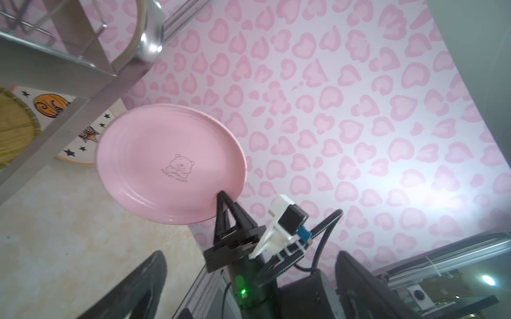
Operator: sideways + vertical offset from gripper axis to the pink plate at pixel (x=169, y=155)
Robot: 117 mm to the left, 25 mm down.
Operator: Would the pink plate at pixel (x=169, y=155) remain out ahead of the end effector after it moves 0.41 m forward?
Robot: No.
